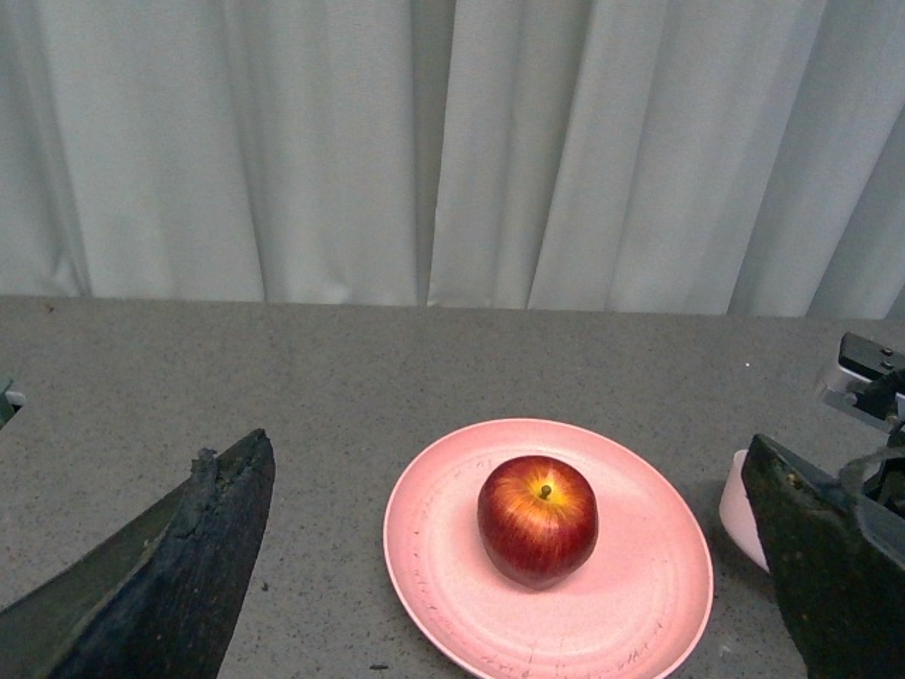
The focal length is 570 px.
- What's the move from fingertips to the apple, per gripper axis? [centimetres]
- Right 4.4 cm, down 20.1 cm, forward 17.2 cm
